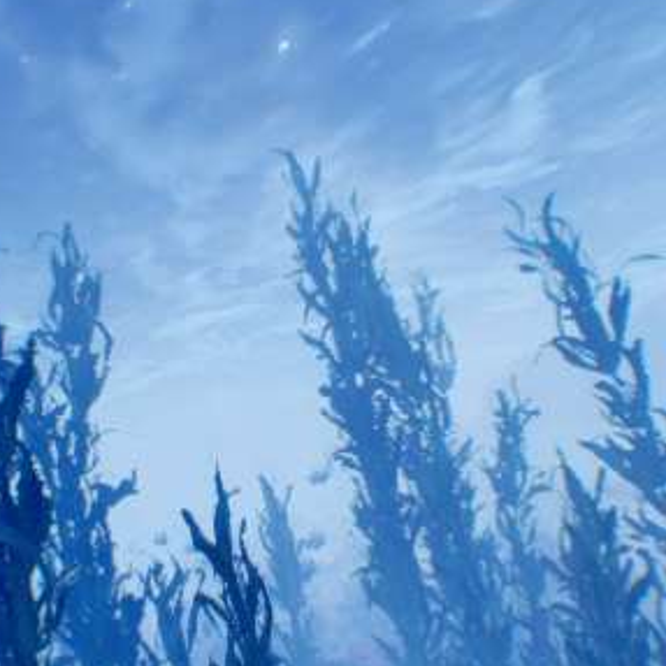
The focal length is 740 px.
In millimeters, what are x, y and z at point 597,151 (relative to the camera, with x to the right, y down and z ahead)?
(7563, -5166, 24290)

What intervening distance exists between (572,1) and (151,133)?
8.45m

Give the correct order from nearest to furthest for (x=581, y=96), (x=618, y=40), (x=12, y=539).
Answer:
(x=12, y=539) < (x=618, y=40) < (x=581, y=96)

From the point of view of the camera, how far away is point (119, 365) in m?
36.5

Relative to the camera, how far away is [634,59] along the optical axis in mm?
18870

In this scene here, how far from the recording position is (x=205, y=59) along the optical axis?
13.8 meters

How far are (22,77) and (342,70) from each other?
623cm

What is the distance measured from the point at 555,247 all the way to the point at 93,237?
47.0 feet

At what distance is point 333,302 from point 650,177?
70.2 feet

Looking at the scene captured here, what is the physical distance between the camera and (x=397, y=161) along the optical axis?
20.8 m

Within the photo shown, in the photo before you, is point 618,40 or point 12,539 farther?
point 618,40

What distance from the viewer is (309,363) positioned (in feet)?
164

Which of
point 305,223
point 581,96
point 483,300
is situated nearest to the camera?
point 305,223

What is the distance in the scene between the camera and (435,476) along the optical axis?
29.6ft

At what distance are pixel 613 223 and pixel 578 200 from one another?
17.6ft

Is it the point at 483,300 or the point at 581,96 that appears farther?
the point at 483,300

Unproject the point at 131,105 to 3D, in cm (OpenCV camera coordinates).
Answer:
(-401, -434, 1454)

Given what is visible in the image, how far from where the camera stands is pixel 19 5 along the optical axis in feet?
36.5

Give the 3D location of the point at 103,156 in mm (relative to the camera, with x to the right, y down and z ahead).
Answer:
(-5090, -3769, 16087)

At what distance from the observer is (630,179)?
1099 inches

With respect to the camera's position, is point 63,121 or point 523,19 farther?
point 523,19

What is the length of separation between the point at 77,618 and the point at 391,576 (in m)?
3.99

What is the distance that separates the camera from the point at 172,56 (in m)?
13.5
